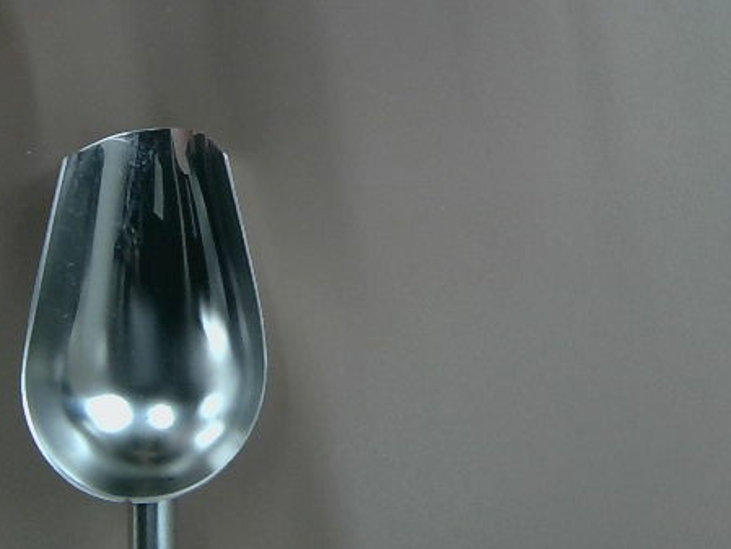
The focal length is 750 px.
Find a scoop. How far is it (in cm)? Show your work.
Position in the image: (145, 329)
Edges: (25, 343), (266, 343)
Size in the image = 266 − 25 = 241 px
Physical size ≈ 9.7 cm
Distance from the camera = focal length × physical size ÷ size in the image = 750 × 9.7 ÷ 241 = 30.2 cm
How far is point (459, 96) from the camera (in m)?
0.331
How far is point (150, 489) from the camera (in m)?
0.294
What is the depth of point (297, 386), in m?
0.335
